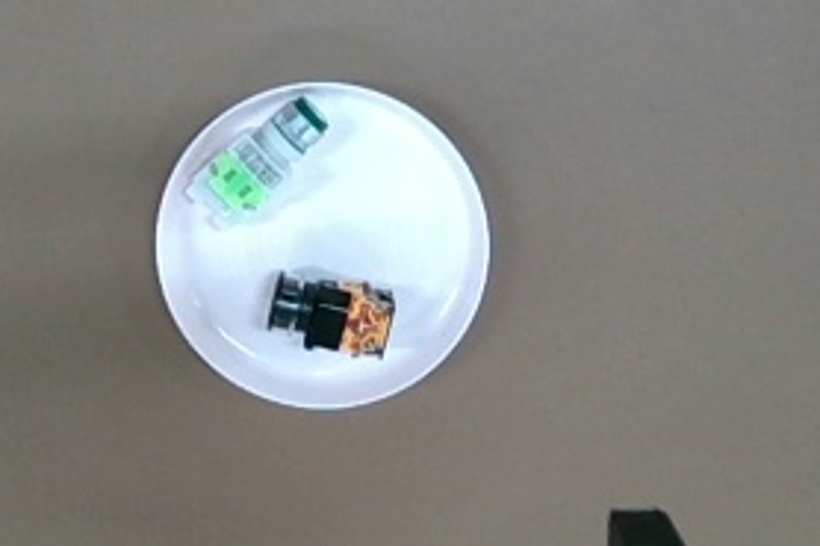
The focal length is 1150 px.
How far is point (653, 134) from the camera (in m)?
0.64
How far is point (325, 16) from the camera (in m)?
0.63
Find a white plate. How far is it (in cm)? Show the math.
Pixel: (381, 205)
Opposite edges: (157, 246), (488, 246)
Size in the image = 488 - 157 = 331 px
Physical size ≈ 18.4 cm
Distance from the camera = focal length × physical size / size in the image = 1150 × 18.4 / 331 = 63.9 cm
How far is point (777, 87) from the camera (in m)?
0.63
